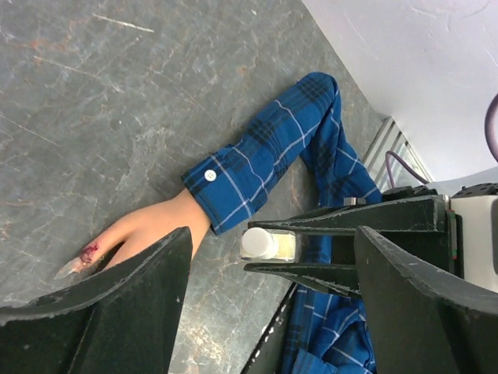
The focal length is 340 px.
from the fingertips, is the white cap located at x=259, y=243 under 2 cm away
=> No.
